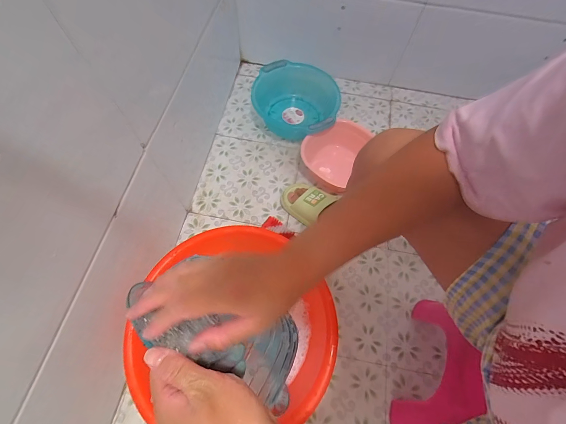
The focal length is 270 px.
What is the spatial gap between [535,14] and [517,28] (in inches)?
1.85

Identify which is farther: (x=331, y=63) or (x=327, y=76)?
(x=331, y=63)

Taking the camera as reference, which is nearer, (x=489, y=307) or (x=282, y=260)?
(x=282, y=260)

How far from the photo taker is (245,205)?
0.851m

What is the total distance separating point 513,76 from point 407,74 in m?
0.366

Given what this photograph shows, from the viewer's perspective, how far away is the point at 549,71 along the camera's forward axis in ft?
0.641

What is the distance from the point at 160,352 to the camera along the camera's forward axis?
0.221 metres

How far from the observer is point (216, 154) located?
937mm

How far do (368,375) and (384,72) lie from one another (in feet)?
3.769

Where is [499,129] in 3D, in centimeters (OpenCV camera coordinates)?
(16.4, -6.3, 20.7)

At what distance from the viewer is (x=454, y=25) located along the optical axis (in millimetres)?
852

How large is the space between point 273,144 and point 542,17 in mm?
904

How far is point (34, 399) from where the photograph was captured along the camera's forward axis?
1.873 feet

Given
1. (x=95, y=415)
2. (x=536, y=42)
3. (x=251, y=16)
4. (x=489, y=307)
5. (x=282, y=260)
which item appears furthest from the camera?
(x=251, y=16)

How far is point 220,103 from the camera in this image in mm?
1042

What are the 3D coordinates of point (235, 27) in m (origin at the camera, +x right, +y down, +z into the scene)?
(-0.197, -0.767, 1.131)

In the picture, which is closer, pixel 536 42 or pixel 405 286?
pixel 405 286

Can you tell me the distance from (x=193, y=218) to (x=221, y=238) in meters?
0.327

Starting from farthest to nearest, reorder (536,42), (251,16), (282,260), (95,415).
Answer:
(251,16) → (536,42) → (95,415) → (282,260)

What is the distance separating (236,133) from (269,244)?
586 mm

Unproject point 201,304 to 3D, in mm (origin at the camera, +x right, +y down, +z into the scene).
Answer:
(-65, 74, 217)

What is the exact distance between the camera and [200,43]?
3.423 ft

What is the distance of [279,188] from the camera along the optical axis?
0.883 m
